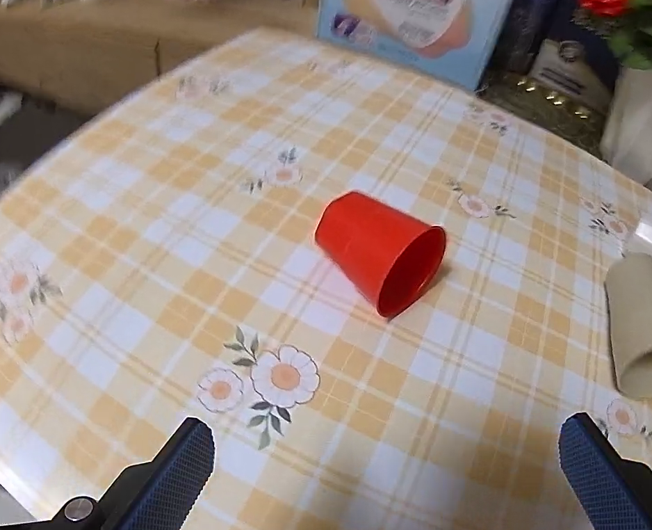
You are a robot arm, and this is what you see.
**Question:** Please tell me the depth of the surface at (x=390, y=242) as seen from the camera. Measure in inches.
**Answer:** Around 9 inches

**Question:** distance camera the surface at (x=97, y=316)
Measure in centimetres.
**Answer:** Around 25 centimetres

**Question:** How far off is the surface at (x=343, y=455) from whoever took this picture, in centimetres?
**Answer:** Around 22 centimetres

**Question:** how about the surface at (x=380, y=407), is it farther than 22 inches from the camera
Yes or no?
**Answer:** No

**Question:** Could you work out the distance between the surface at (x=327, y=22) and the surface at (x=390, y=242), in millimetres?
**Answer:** Around 529 millimetres

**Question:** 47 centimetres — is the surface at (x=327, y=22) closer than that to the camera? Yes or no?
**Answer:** No

